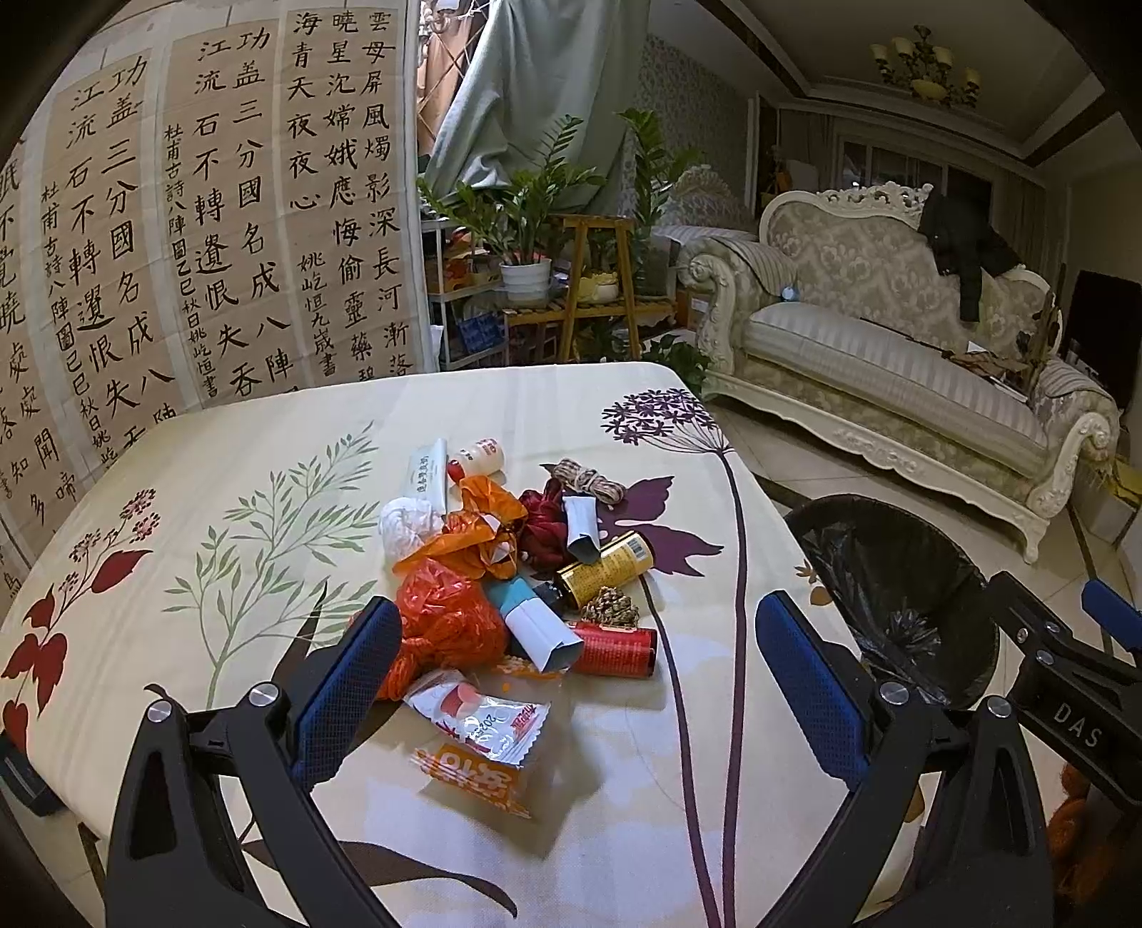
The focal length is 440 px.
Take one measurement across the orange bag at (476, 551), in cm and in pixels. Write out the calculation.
True size ≈ 4.3 cm
Opposite edges: (444, 526), (509, 577)
Apparent size = √((509 − 444)² + (577 − 526)²) = 83 px
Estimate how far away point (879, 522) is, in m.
0.409
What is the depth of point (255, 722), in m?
0.053
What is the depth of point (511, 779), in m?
0.137
